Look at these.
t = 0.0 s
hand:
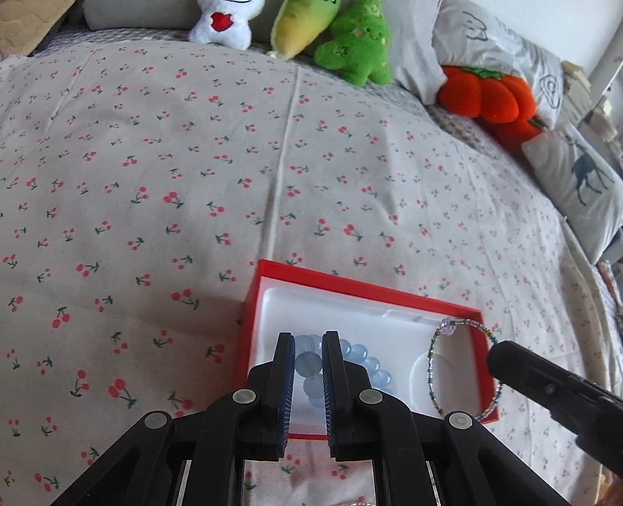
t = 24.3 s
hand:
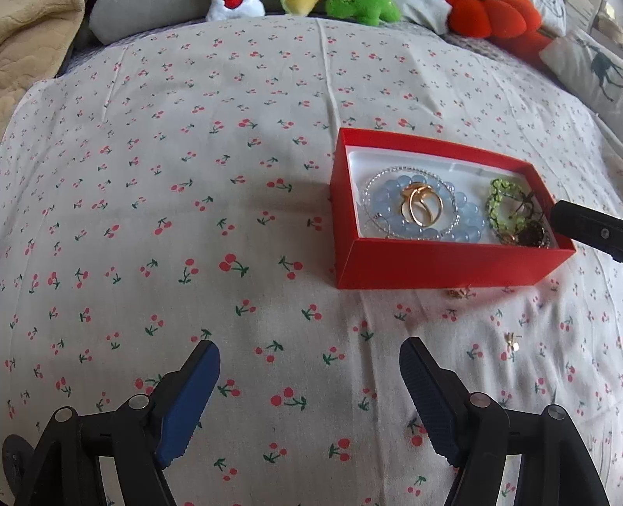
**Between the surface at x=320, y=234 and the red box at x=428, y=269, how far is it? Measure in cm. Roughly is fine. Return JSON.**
{"value_cm": 8}

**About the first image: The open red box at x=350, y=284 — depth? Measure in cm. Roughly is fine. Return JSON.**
{"value_cm": 18}

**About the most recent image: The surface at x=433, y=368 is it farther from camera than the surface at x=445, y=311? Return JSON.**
{"value": false}

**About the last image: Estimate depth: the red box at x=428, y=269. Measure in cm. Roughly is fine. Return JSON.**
{"value_cm": 16}

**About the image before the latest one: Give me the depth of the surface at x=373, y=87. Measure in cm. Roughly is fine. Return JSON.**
{"value_cm": 52}

